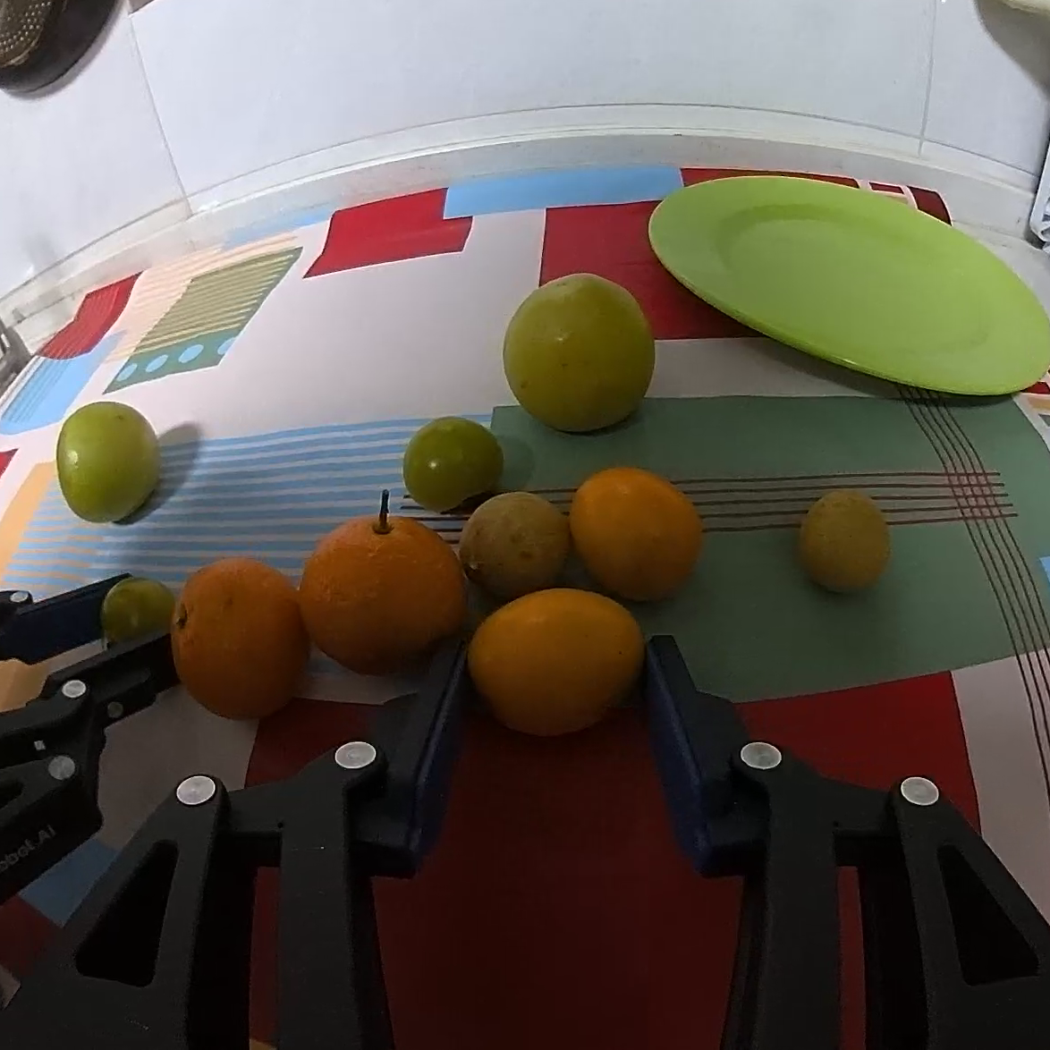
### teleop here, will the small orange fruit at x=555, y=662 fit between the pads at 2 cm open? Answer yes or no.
no

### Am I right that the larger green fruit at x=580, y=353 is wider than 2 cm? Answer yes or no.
yes

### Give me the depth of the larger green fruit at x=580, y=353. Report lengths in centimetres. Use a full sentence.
From where the picture was taken, the larger green fruit at x=580, y=353 is about 15.6 cm away.

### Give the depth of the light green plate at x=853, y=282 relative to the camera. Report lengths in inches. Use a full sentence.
Looking through the camera, the light green plate at x=853, y=282 is about 9.2 in away.

